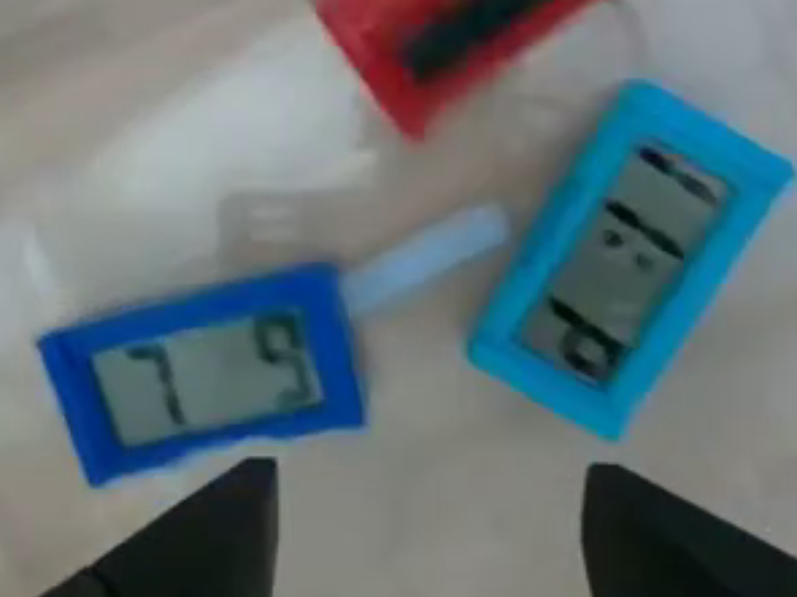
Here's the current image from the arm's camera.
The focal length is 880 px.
How big is the small display along its longest side? (Unit: cm)

Around 6.3 cm long.

Give your best guess for how wide the small display is. (Unit: cm)

I'd say 3.3 cm.

How much distance separates the camera from the small display? (Unit: cm)

It's 18.1 cm away.

